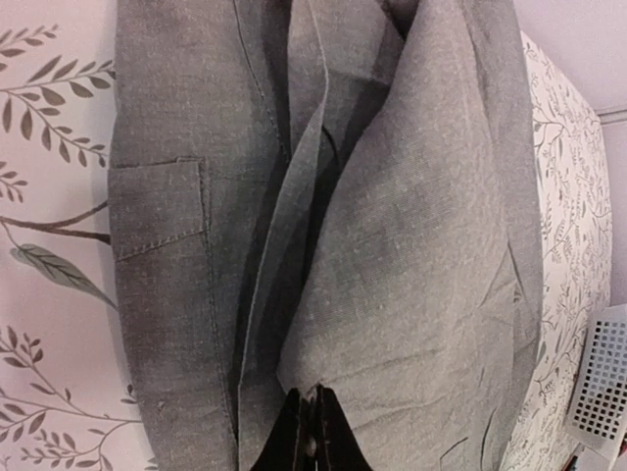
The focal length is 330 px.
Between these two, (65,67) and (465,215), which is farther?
(465,215)

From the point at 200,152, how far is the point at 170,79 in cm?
2.7

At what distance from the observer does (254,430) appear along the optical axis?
0.375 feet

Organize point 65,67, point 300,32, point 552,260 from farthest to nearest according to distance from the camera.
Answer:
point 552,260, point 300,32, point 65,67

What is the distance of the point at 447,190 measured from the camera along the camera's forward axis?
0.156 m

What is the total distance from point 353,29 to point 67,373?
17.9 cm

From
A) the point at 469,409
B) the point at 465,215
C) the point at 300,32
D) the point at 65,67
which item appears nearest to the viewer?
the point at 65,67

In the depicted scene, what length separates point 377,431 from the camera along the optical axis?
146 mm

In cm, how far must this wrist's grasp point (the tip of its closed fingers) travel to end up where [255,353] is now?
3.1

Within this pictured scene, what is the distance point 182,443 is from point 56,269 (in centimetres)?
7.6

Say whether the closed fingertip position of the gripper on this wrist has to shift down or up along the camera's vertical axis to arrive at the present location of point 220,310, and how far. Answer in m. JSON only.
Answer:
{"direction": "up", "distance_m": 0.025}

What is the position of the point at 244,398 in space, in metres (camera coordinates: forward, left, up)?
(0.113, 0.025, -0.063)

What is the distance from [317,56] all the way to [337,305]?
3.99 inches

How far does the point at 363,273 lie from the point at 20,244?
12.8cm

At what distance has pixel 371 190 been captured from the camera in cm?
13.5

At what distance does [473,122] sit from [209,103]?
5.82 inches

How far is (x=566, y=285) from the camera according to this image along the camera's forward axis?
303 mm

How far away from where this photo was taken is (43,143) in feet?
0.274

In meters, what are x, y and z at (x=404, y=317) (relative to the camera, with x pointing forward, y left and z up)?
(0.144, -0.043, -0.039)

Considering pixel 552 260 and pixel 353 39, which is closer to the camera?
pixel 353 39

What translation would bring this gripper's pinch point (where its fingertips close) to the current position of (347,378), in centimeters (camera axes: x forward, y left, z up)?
(3.6, -1.5, -1.0)

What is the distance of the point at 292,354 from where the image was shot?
119mm

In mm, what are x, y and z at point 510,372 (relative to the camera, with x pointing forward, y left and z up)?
(208, -153, -107)

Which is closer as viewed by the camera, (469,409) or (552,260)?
(469,409)

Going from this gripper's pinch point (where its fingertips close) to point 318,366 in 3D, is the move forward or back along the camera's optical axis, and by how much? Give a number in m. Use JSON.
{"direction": "forward", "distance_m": 0.027}

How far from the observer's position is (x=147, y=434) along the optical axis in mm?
96

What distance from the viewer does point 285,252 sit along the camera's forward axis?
0.399ft
